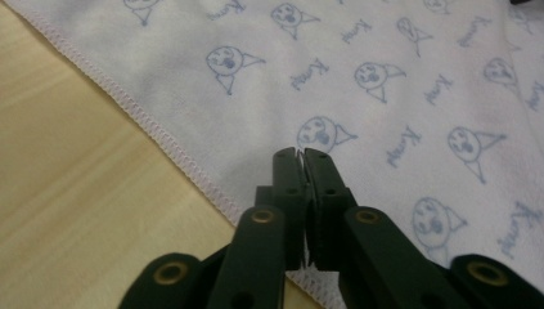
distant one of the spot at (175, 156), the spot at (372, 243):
The spot at (175, 156)
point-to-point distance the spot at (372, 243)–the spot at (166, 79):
9.5 centimeters
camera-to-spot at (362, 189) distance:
10.7 centimeters
